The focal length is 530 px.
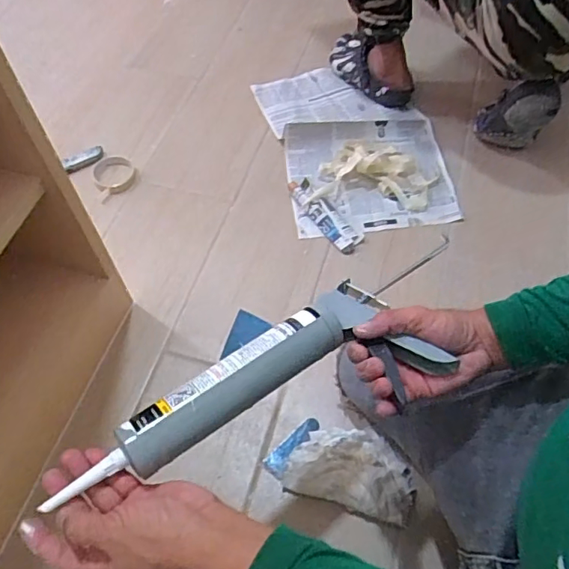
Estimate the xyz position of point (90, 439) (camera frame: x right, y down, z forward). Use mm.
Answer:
(-269, 214, 734)

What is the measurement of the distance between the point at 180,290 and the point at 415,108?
2.112 ft

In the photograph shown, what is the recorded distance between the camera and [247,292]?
90.1 centimetres

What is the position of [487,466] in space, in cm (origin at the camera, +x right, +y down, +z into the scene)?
(20.9, 18.8, 54.6)

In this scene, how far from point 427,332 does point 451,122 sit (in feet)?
2.463

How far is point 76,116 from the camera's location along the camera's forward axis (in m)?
1.117

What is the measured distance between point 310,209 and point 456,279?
0.284 meters

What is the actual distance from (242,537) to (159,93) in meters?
1.024

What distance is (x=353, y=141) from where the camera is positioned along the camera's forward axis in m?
1.067

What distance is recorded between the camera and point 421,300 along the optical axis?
2.807 ft

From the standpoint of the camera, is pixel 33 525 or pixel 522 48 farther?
pixel 522 48

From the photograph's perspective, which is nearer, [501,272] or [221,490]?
[221,490]

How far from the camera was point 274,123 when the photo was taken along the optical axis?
1.116m

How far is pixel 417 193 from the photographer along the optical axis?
100.6cm

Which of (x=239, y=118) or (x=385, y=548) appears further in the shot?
(x=239, y=118)

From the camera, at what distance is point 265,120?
44.73 inches

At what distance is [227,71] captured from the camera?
1268mm

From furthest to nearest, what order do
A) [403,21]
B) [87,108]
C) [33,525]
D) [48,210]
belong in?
[87,108], [403,21], [48,210], [33,525]

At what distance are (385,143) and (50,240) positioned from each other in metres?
0.672

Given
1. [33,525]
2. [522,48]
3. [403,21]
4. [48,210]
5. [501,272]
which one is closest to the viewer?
[33,525]

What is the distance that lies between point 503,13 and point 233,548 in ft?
2.587

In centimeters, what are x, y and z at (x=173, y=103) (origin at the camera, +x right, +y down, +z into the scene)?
(-24.7, -40.1, 117.6)

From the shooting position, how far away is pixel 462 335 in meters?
0.516
